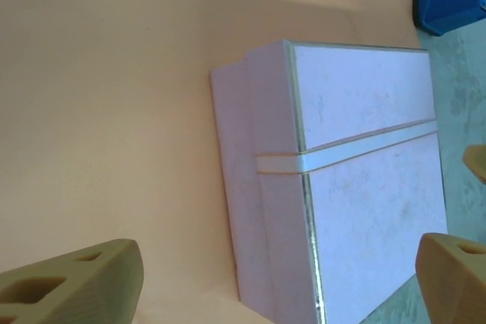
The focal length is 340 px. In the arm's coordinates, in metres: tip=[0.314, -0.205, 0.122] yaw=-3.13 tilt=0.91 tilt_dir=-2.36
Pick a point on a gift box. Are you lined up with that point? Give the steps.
Gift box: at (347, 180)
Where the gripper would land if it went straight down: (134, 212)
Offset right in the image ~ 0.082 m
Offset up in the image ~ 0.017 m
Image right, in the arm's axes = (cos(yaw), sin(yaw)) = (cos(-3.13), sin(-3.13)) = (-1.000, -0.012)
Image up, in the arm's axes = (-sin(yaw), cos(yaw)) = (0.012, -1.000)
Move = offset right * image right + offset up * image up = 0.082 * (-1.000, -0.012) + 0.017 * (0.012, -1.000) = (-0.082, -0.018) m
New position = tip + move = (0.314, -0.205) + (-0.082, -0.018) = (0.232, -0.223) m
Distance to move = sqrt((-0.082)**2 + (-0.018)**2) = 0.084 m
Lined up (within 0.02 m)? 0.084 >= 0.02, so no
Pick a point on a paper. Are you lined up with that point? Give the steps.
Paper: at (102, 93)
Where the gripper would land if it went straight down: (134, 212)
Offset right in the image ~ -0.019 m
Offset up in the image ~ 0.058 m
Image right, in the arm's axes = (cos(yaw), sin(yaw)) = (cos(-3.13), sin(-3.13)) = (-1.000, -0.012)
Image up, in the arm's axes = (-sin(yaw), cos(yaw)) = (0.012, -1.000)
Move = offset right * image right + offset up * image up = -0.019 * (-1.000, -0.012) + 0.058 * (0.012, -1.000) = (0.020, -0.058) m
New position = tip + move = (0.314, -0.205) + (0.020, -0.058) = (0.334, -0.263) m
Distance to move = sqrt(0.020**2 + (-0.058)**2) = 0.061 m
Lined up (within 0.02 m)? 0.061 >= 0.02, so no
